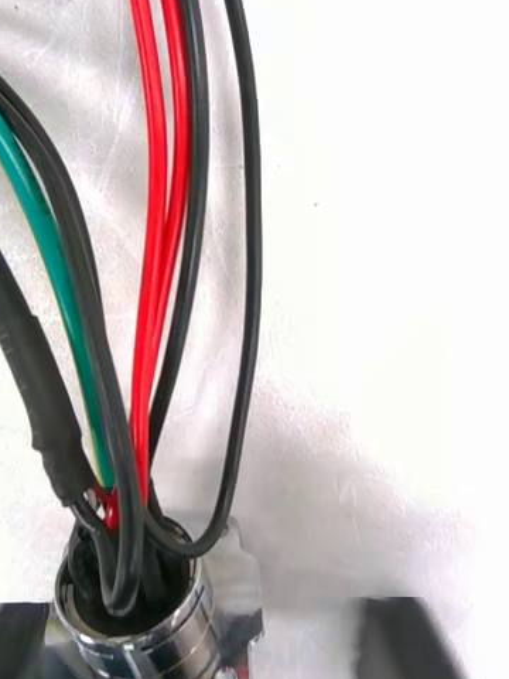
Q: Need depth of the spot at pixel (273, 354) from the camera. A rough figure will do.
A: 3 inches.
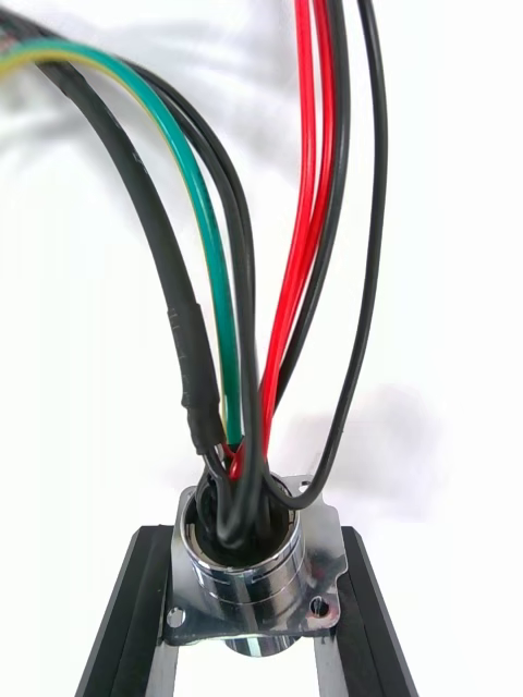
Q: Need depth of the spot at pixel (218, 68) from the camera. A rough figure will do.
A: 4 inches.
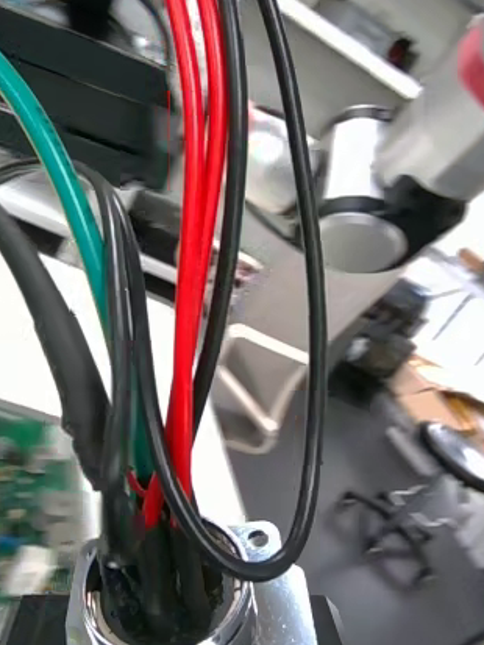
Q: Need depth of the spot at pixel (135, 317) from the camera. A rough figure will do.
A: 4 inches.
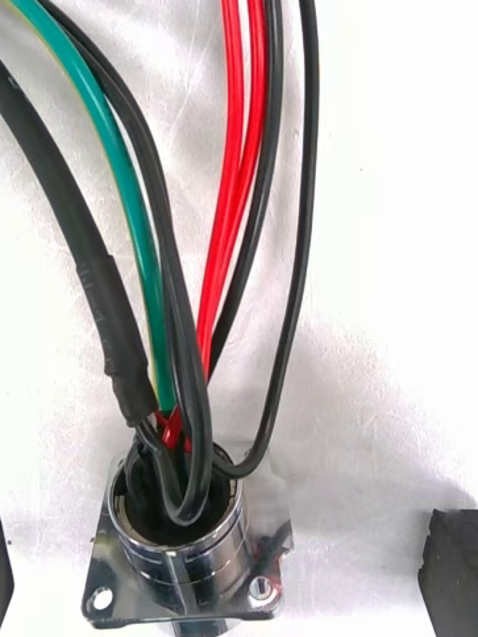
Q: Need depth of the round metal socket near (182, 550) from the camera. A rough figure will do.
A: 3 inches.
